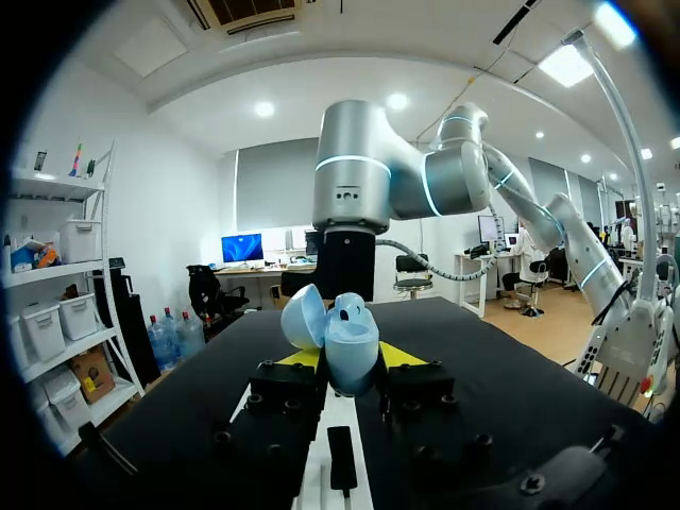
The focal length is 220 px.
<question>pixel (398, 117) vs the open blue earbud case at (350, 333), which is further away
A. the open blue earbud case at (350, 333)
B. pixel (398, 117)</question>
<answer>B. pixel (398, 117)</answer>
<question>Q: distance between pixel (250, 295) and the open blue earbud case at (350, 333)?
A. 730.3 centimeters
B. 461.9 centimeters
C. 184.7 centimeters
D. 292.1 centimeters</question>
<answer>D. 292.1 centimeters</answer>
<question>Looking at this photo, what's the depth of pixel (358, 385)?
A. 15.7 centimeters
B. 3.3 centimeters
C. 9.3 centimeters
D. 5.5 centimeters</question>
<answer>C. 9.3 centimeters</answer>
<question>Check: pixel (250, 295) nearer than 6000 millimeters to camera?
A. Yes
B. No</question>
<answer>A. Yes</answer>
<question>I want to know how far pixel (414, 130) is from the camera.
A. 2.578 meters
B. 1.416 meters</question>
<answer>A. 2.578 meters</answer>
